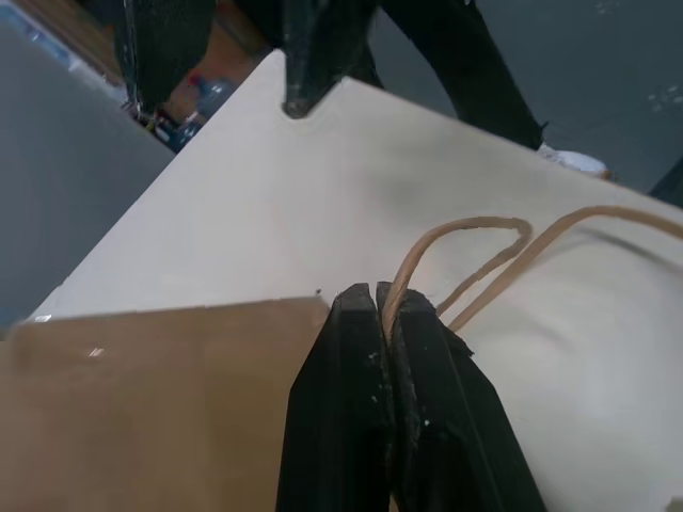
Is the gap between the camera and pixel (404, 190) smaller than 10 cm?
No
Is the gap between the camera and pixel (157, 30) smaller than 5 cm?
No
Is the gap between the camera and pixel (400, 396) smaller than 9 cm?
Yes
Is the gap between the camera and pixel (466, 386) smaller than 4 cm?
No
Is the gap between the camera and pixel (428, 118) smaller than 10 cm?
No
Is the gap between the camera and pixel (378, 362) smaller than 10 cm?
Yes
